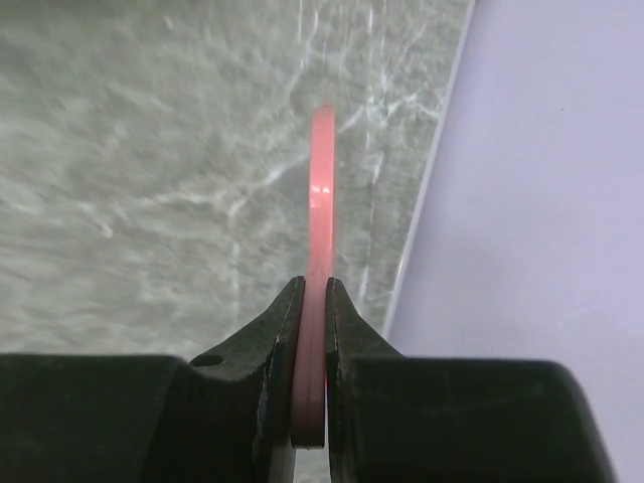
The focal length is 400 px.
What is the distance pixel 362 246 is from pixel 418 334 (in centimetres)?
11.6

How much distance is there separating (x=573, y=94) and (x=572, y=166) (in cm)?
7.1

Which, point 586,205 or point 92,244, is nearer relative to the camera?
point 92,244

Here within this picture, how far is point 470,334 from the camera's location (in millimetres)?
364

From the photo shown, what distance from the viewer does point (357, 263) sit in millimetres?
377

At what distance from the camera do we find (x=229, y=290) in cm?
31.4

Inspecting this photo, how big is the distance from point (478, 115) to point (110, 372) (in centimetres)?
46.0

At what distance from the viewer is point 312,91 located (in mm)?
340

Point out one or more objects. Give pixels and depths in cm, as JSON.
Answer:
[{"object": "table", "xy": [151, 151], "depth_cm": 27.8}]

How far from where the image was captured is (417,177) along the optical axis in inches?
16.10

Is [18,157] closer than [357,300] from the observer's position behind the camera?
Yes

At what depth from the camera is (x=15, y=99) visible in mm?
237

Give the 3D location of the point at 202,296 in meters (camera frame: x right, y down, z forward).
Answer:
(-0.097, 0.044, 0.303)

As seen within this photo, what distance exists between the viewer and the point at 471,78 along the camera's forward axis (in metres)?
0.449

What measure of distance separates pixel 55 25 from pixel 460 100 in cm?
37.8

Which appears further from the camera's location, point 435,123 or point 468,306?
point 435,123

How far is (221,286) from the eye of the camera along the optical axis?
1.019 feet

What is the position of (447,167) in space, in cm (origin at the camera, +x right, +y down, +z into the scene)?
(12.9, -7.9, 43.3)
